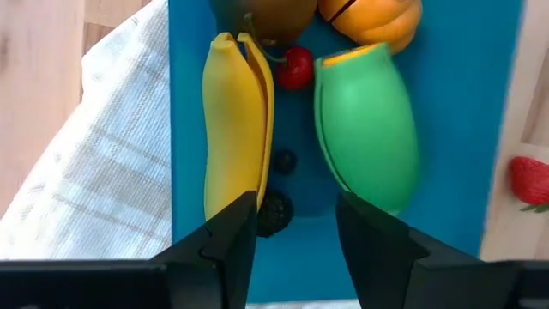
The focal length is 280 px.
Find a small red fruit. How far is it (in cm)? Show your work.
Location: (296, 69)
Edges: (294, 45), (294, 90)
Apparent size = 90 - 45 = 45 px
Actual size ≈ 2.2 cm
Distance from the camera = focal length · actual size / apparent size = 280 · 2.2 / 45 = 13.7 cm
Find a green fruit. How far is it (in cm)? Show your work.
Location: (369, 129)
Edges: (320, 144), (414, 123)
Apparent size = √((414 - 320)² + (144 - 123)²) = 96 px
Actual size ≈ 4.5 cm
Distance from the camera = focal length · actual size / apparent size = 280 · 4.5 / 96 = 13.1 cm
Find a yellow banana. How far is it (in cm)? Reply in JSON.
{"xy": [236, 129], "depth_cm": 12.6}
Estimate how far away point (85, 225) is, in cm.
14.4
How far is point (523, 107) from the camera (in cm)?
20.8
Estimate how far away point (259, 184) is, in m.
0.139
